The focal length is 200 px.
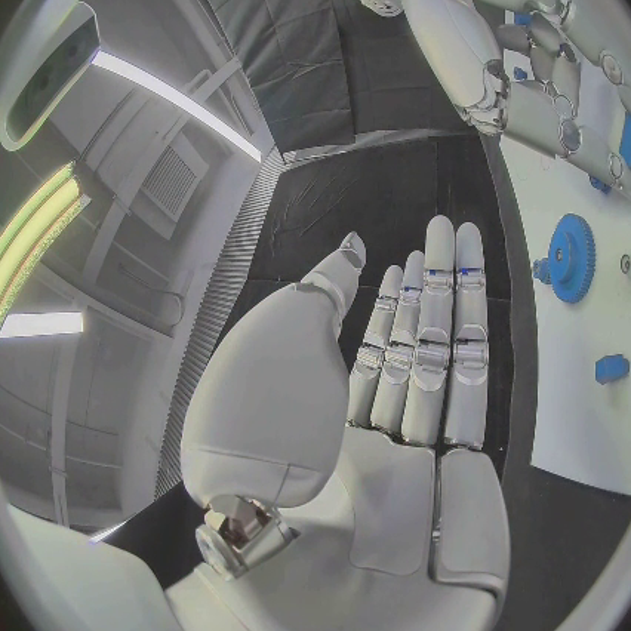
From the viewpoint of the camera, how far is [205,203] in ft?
5.436

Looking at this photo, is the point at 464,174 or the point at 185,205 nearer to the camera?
the point at 464,174

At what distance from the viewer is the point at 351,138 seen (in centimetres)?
100.8

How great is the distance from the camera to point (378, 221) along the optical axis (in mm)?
820

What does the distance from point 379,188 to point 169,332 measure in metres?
1.690

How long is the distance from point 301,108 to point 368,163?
0.485 meters

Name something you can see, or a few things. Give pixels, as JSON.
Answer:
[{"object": "blue gear", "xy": [571, 258]}]

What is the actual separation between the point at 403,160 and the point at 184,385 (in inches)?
68.98

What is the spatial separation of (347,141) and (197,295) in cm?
141.6

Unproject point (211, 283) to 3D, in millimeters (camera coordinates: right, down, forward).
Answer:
(-820, -196, 1465)

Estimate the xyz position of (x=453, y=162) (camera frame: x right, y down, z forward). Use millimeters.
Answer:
(626, -565, 685)

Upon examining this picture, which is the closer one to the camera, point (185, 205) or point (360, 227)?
point (360, 227)

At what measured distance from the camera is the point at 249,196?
1600 millimetres

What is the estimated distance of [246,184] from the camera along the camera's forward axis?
69.25 inches

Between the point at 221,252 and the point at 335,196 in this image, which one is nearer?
the point at 335,196

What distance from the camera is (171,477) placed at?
1020mm

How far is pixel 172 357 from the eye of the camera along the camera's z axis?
135.8 centimetres

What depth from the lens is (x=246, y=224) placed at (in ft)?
4.746
